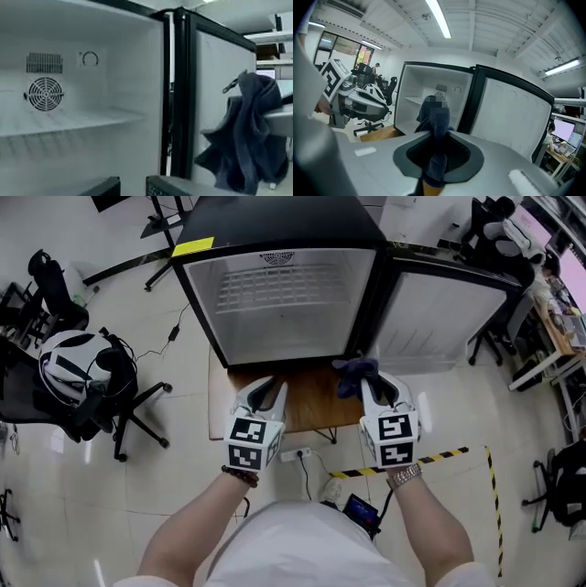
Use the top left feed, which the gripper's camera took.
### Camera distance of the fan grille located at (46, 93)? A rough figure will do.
It's about 41 cm away.

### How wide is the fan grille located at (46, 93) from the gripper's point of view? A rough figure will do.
I'd estimate 8 cm.

